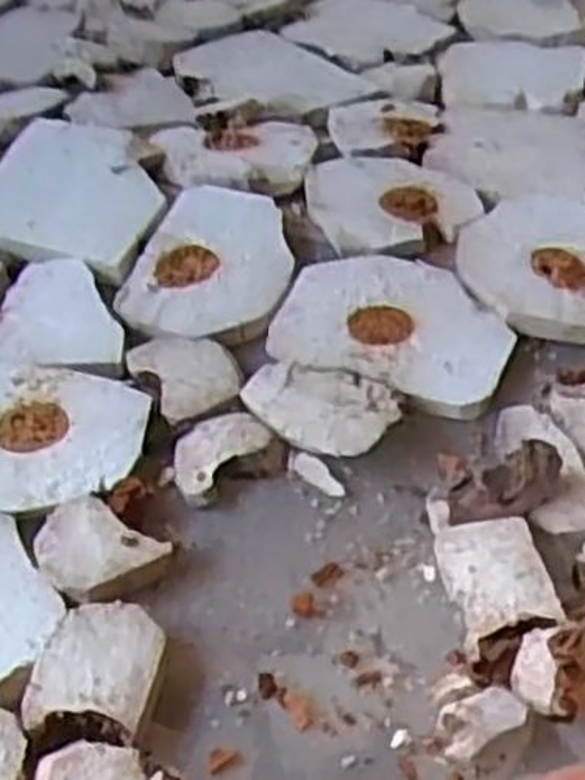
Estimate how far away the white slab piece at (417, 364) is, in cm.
53.2
